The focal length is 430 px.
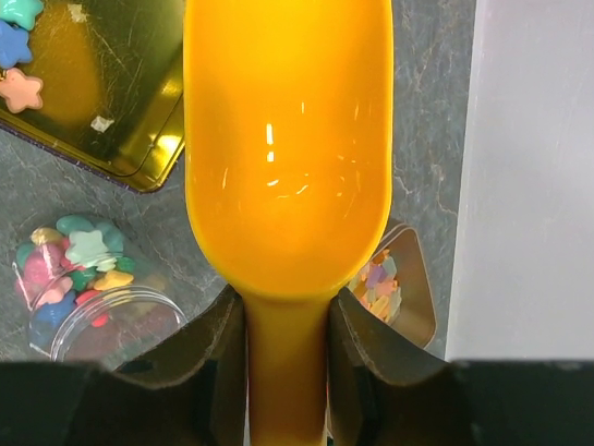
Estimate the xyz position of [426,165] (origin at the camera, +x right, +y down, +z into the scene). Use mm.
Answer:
(154, -69, 506)

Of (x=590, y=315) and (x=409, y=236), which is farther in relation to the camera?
(x=590, y=315)

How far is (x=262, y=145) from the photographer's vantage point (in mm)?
121

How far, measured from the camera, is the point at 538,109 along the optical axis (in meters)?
0.48

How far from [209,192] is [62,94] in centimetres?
18.7

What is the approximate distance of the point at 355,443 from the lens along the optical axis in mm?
72

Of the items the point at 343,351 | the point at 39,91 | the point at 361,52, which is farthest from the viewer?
the point at 39,91

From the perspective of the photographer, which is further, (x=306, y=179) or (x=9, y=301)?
(x=9, y=301)

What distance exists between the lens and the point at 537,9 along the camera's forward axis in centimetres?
44.5

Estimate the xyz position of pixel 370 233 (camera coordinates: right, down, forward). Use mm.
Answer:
(20, 3, 119)

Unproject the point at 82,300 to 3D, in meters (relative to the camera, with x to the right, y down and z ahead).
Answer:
(-0.132, 0.047, 0.259)

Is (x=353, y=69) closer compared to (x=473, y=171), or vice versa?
(x=353, y=69)

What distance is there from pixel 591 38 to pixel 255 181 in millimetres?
456

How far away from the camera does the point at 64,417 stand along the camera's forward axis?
31mm

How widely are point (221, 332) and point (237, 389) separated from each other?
0.044 ft

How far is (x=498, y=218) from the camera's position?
0.55 meters

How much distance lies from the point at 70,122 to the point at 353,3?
0.703 ft

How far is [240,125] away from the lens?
0.393ft

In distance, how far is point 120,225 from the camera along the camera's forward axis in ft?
1.00

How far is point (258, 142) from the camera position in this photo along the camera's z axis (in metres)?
0.12

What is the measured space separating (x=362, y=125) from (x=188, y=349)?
2.95 inches

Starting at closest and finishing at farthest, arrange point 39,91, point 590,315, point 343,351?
1. point 343,351
2. point 39,91
3. point 590,315

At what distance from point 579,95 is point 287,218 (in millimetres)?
455
